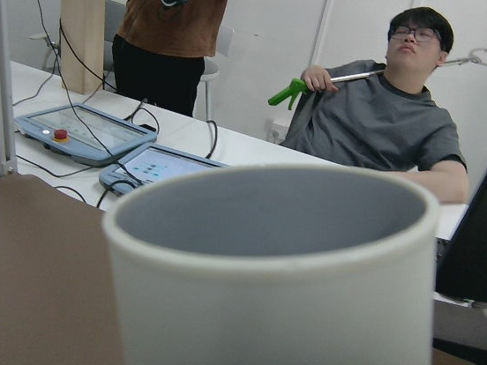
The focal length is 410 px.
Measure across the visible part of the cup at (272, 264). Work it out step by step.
Actual size ≈ 7.6 cm
Edges: (112, 264), (434, 264)
Apparent size = 434 − 112 = 322 px
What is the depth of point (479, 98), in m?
2.089
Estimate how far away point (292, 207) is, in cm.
14.8
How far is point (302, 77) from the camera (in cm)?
141.9
